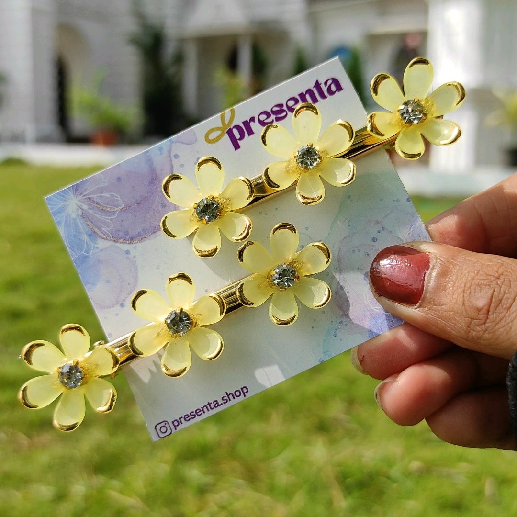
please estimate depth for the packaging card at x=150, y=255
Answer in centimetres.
20.4 cm.
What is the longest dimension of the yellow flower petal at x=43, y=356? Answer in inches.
0.4 in.
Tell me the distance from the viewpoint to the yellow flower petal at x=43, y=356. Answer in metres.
0.195 m.
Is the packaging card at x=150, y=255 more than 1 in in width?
Yes.
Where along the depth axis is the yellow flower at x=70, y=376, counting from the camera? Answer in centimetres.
19.5 cm.
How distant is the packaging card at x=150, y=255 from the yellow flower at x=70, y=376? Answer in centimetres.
3.6 cm.
